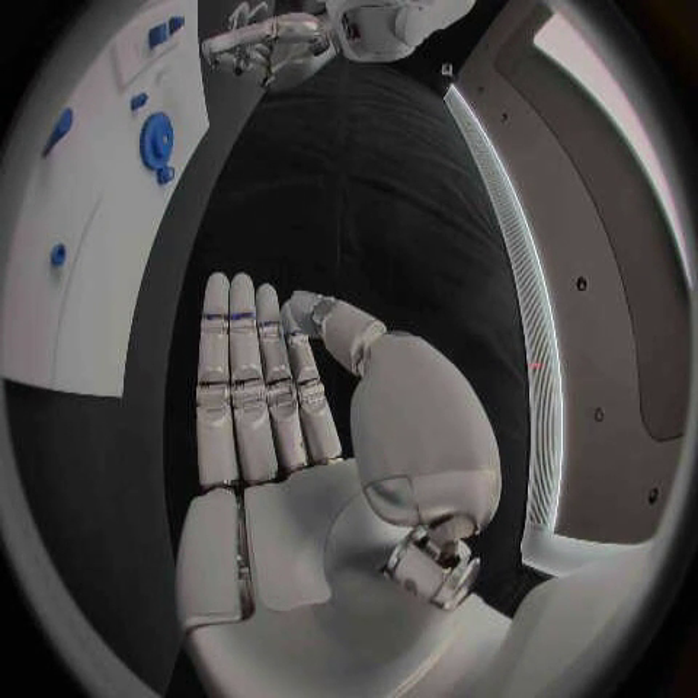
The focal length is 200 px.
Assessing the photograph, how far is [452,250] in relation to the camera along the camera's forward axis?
3.162 feet

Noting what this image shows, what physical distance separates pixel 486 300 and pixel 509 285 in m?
0.407

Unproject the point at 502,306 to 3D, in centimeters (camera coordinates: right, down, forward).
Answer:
(103.5, -21.8, 101.0)

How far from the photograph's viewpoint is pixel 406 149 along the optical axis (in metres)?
1.077

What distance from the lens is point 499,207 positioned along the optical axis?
48.42 inches

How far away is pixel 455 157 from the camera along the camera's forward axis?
1.295 metres

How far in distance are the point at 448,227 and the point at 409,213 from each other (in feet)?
0.957

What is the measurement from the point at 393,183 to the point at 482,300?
2.432ft

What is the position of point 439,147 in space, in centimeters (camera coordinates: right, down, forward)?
(85.2, -141.5, 124.7)

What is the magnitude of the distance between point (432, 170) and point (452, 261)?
0.655 m

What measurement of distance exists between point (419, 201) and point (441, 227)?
0.177m

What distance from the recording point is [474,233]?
3.535ft

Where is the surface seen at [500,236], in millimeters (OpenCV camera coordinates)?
(1315, -746, 1211)

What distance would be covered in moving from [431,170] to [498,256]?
0.702 metres

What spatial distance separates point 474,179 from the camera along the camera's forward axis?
130.6 cm

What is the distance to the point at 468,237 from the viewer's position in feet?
3.418

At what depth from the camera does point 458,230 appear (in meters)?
1.024

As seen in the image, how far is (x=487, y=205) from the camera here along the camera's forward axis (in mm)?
1260
